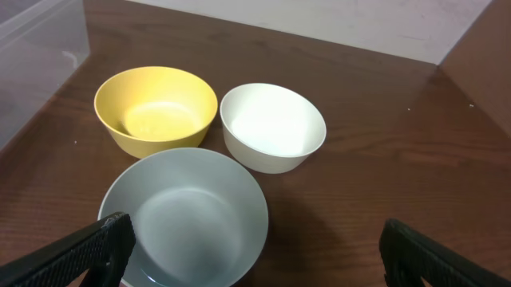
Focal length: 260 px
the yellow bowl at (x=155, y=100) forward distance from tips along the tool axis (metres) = 0.235
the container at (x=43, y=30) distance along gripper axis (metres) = 0.200
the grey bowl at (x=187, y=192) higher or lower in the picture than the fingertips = higher
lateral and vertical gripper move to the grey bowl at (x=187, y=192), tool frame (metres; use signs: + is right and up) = (-0.064, -0.075)
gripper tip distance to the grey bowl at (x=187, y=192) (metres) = 0.166
